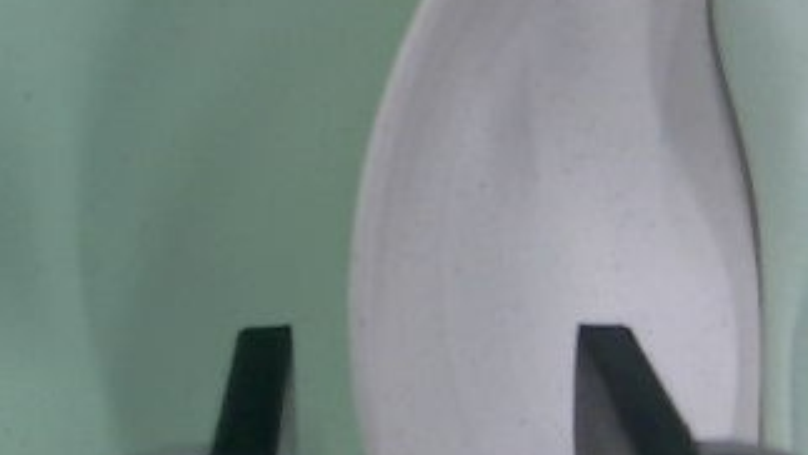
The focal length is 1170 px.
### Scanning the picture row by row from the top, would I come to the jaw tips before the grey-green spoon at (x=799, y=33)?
no

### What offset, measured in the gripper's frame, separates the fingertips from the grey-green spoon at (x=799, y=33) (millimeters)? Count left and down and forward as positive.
-69, -42, 70

